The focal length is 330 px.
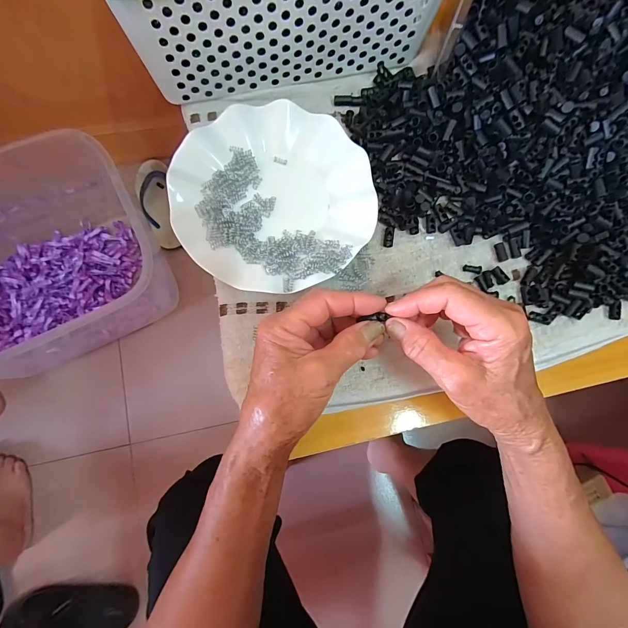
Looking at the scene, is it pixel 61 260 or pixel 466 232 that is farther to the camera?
pixel 61 260

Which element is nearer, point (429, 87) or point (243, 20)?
point (243, 20)

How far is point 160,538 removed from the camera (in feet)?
1.044

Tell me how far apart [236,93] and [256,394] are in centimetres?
30.2

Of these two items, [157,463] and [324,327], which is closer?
[324,327]

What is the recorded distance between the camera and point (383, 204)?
32.8cm

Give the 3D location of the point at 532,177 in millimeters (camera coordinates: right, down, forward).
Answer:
(208, -129, 315)

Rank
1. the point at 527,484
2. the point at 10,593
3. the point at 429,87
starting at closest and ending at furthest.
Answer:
the point at 527,484 < the point at 429,87 < the point at 10,593

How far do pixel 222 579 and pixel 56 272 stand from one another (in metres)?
0.760

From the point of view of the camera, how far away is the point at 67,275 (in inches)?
29.01

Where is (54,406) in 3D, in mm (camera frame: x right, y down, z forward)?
(-567, 201, 725)

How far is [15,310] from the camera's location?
2.348 ft

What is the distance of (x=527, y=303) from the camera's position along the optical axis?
0.318m

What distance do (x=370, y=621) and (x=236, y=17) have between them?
975 millimetres

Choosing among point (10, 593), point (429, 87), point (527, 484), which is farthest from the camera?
point (10, 593)

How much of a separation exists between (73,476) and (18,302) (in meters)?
0.394

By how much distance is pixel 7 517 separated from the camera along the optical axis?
646 millimetres

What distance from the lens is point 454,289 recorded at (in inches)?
8.76

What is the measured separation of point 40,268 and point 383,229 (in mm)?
784

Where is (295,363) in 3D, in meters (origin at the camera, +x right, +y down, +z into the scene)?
(-0.013, 0.033, 0.222)

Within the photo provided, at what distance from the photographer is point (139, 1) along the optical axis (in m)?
0.241

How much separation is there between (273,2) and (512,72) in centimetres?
21.2

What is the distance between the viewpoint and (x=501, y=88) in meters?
0.299
